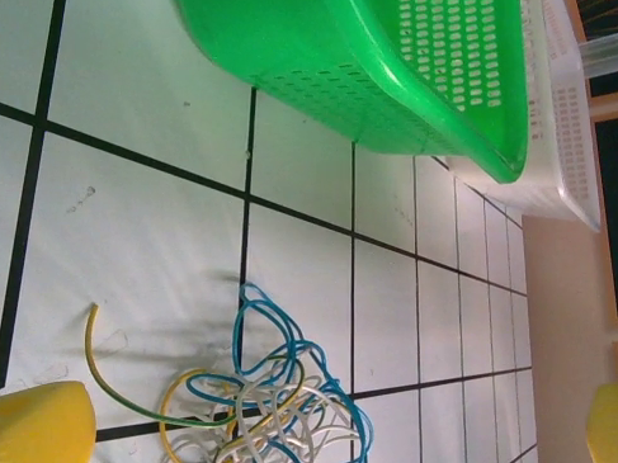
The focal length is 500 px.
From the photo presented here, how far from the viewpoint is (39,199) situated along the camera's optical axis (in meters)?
0.16

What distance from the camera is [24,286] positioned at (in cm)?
15.7

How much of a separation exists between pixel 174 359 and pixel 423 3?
0.32 metres

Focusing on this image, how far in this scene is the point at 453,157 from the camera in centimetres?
47.4

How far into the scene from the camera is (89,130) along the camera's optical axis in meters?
0.18

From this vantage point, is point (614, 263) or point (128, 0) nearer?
point (128, 0)

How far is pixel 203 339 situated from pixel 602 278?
0.70 meters

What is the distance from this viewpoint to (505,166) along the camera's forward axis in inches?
10.87

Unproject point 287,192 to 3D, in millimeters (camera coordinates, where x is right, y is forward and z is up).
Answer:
(-11, 271, 21)

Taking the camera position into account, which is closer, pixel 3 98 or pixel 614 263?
pixel 3 98

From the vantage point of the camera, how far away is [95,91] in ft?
0.60

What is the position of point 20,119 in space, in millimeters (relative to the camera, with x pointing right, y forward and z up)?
(-91, 161, 35)

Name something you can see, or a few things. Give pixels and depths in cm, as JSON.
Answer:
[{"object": "green basket", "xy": [309, 19], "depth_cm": 17.8}]

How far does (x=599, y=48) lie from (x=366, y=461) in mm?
749

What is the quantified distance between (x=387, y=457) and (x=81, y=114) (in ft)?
0.91

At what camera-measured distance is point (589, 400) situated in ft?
2.29

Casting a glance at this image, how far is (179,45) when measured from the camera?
0.717ft

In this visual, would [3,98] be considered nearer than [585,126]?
Yes
